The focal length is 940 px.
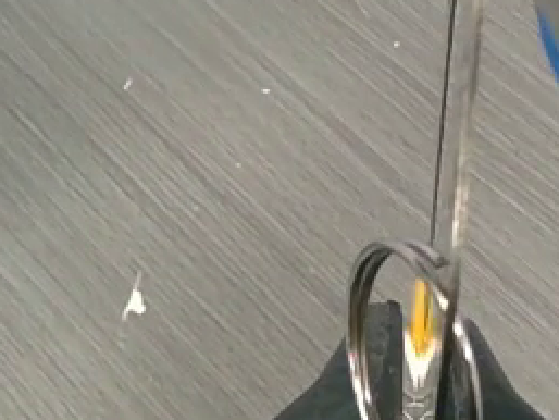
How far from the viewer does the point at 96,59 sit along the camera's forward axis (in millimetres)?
503

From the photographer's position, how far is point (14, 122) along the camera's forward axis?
0.487m

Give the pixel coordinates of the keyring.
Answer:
(464, 62)

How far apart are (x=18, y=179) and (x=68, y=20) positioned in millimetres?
98

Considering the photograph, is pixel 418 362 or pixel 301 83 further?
pixel 301 83

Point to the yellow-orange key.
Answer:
(418, 327)

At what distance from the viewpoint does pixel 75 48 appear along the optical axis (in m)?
0.507

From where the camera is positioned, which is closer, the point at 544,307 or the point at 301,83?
the point at 544,307

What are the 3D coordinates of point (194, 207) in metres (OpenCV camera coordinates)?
(-0.037, -0.001, 0.455)

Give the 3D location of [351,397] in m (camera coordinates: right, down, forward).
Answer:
(0.008, 0.021, 0.106)

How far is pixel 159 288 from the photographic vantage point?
1.429 ft

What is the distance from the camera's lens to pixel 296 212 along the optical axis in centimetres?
44.8

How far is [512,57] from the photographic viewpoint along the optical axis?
483 mm

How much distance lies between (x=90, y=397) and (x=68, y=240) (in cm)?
7.7

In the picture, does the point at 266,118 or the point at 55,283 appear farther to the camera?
the point at 266,118

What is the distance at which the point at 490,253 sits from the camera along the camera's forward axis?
0.429 m

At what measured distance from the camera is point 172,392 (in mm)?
410

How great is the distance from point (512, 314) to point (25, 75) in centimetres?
27.1

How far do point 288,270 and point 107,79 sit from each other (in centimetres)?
14.3
